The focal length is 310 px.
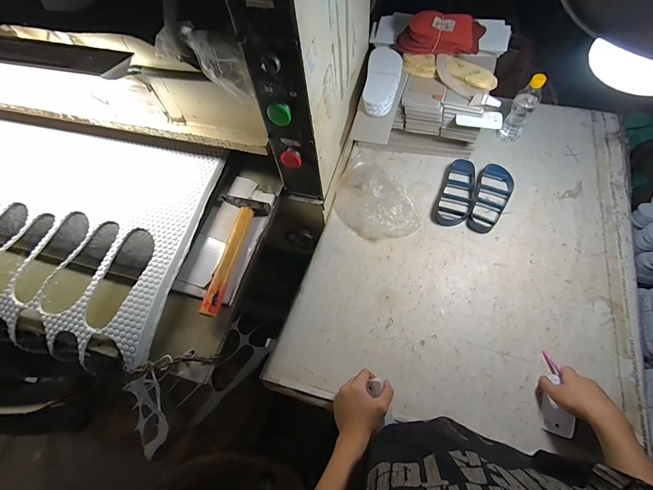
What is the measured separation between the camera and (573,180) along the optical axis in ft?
2.728

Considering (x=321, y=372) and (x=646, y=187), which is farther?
(x=646, y=187)

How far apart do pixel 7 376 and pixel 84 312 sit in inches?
25.15

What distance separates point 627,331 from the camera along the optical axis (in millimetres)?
633

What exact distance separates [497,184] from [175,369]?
0.868 metres

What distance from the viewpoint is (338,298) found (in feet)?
2.363

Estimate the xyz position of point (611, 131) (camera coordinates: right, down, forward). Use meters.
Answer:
(0.819, -0.324, 0.881)

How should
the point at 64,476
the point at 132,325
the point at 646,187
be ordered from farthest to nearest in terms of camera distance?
the point at 64,476 > the point at 646,187 > the point at 132,325

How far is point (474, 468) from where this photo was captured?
0.323 meters

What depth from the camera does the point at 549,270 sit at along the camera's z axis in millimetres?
710

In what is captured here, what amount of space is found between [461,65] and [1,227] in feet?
3.801

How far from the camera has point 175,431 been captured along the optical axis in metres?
1.266

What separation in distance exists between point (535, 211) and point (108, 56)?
0.948 meters

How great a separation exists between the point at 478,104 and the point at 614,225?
44.5 centimetres

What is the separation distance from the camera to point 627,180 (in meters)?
0.814

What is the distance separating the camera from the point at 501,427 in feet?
1.885

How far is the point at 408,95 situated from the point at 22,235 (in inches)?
37.44

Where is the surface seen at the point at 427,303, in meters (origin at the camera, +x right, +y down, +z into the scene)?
(0.230, 0.135, 0.702)

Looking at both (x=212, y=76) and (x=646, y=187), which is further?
(x=646, y=187)

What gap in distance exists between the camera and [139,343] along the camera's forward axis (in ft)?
1.912

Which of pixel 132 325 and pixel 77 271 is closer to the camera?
pixel 132 325

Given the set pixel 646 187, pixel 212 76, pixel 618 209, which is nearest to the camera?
pixel 212 76

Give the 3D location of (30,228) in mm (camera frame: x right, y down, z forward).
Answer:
(-654, -36, 702)
